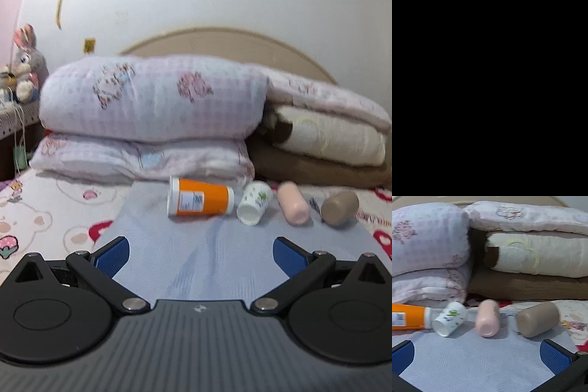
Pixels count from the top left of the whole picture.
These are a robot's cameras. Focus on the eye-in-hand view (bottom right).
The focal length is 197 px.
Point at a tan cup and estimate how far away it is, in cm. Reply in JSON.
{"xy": [537, 318], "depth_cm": 46.6}
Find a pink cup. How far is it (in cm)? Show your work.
Position in the image: (487, 321)
Opposite edges: (475, 318), (500, 318)
Size in the image = 500 − 475 = 25 px
Physical size ≈ 6.3 cm
Depth = focal length × physical size / size in the image = 197 × 6.3 / 25 = 49.6 cm
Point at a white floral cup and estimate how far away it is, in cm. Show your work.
Position in the image: (449, 318)
Opposite edges: (436, 333), (463, 305)
Size in the image = √((463 − 436)² + (333 − 305)²) = 39 px
Physical size ≈ 10.3 cm
Depth = focal length × physical size / size in the image = 197 × 10.3 / 39 = 52.0 cm
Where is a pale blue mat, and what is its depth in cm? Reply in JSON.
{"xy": [478, 364], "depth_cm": 40.9}
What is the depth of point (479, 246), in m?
0.782
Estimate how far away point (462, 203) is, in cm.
99.3
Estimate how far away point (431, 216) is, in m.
0.566
